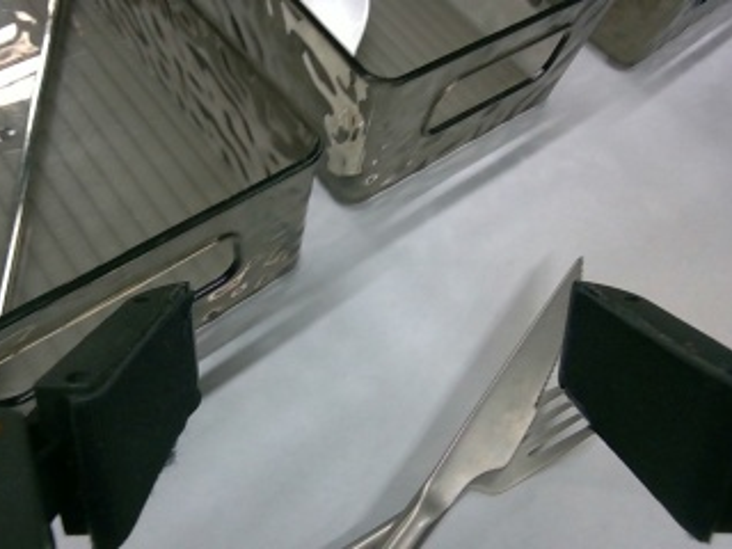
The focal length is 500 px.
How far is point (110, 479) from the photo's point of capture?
0.065 meters

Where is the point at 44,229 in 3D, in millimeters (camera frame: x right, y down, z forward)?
(-134, -19, 199)

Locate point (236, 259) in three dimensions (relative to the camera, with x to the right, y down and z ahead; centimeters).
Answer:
(-4.4, -0.5, 16.7)

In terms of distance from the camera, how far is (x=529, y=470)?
7.64 inches

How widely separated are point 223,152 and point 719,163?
0.274 meters

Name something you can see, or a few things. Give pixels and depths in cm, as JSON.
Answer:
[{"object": "fork", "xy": [538, 440], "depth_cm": 20.0}, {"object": "knife", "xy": [504, 401], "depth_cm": 20.4}]

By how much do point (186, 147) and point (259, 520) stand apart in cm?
16.4

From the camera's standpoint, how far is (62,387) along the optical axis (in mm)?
61

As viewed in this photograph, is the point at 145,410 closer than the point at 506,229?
Yes

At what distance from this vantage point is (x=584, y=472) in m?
0.198

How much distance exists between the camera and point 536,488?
19.2cm

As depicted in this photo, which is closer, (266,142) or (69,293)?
(69,293)

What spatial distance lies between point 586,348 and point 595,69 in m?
0.276

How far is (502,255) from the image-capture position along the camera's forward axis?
0.236m

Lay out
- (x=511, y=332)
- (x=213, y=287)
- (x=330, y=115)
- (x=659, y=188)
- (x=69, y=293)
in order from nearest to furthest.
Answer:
1. (x=69, y=293)
2. (x=213, y=287)
3. (x=330, y=115)
4. (x=511, y=332)
5. (x=659, y=188)

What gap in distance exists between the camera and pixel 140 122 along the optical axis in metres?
0.231

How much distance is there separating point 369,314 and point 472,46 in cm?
11.0

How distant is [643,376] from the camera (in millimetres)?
78
